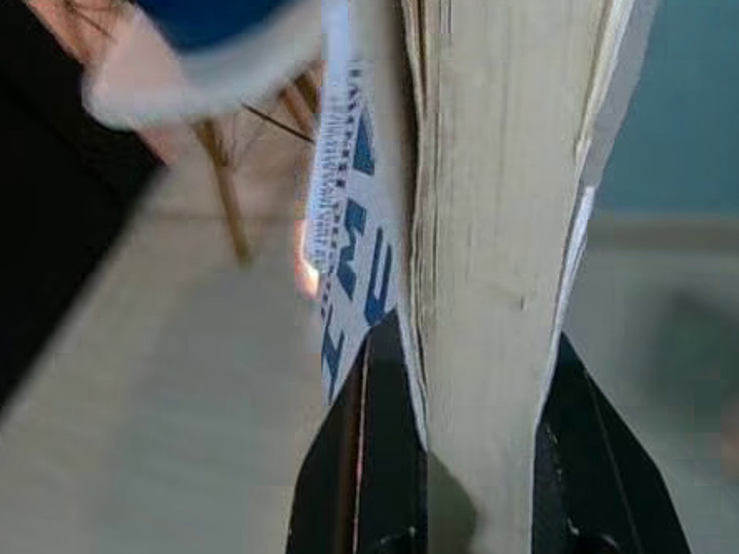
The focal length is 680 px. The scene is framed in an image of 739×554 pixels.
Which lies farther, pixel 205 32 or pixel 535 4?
pixel 205 32

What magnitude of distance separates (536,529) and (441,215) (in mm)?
36

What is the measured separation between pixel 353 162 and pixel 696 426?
31.16 inches

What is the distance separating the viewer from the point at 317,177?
0.184 metres

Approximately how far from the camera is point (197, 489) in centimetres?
93.1

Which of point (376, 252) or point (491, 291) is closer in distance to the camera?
point (491, 291)

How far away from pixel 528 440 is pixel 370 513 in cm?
1.9

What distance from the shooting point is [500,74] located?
6.4cm

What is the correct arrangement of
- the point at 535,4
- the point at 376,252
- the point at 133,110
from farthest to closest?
the point at 133,110 > the point at 376,252 > the point at 535,4

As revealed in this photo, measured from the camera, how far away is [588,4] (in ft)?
0.202

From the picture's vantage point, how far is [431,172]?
2.66 inches

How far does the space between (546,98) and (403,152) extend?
15 mm

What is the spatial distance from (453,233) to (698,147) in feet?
2.832

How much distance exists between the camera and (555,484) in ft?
0.229

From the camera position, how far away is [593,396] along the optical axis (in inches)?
3.03

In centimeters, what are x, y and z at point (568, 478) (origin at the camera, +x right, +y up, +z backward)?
(2.0, -2.0, -6.9)

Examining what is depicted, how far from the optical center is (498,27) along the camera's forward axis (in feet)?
0.205

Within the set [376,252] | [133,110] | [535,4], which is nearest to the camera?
[535,4]

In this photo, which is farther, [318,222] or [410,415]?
[318,222]

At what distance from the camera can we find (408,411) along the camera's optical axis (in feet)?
0.251

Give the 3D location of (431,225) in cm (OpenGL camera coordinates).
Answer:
(0.6, 0.5, -6.9)

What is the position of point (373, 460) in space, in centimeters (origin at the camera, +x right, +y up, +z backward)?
(0.0, -1.9, -7.1)

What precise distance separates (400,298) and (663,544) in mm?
35
